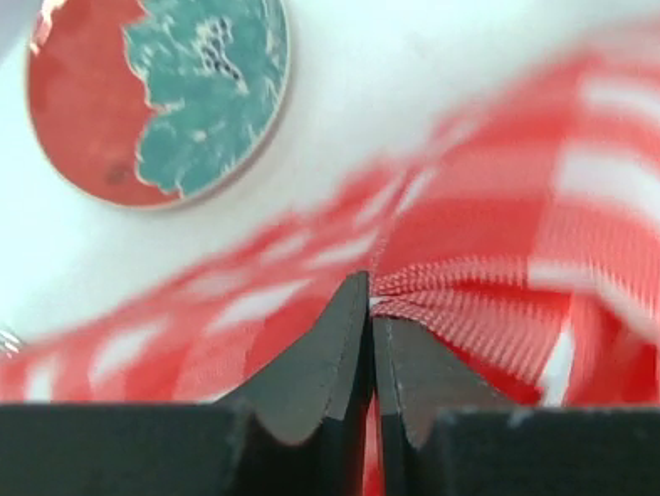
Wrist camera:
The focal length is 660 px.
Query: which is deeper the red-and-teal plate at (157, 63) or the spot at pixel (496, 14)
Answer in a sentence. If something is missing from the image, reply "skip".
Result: The more distant is the red-and-teal plate at (157, 63).
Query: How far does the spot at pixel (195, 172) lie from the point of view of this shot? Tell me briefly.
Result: Approximately 46.6 cm.
